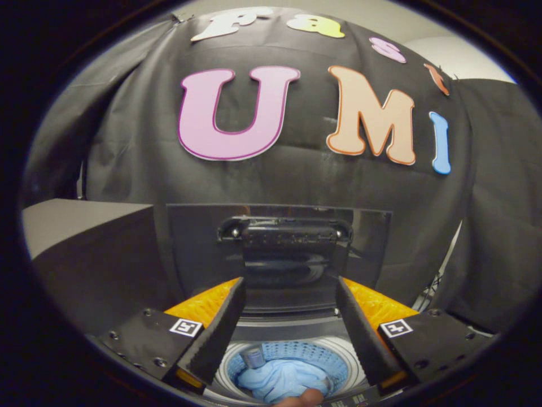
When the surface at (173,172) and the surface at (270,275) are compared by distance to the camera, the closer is the surface at (270,275).
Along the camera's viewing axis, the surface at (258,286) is 274 millimetres out.
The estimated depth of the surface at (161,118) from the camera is 394 millimetres.
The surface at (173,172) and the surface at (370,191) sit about 530 millimetres from each other.
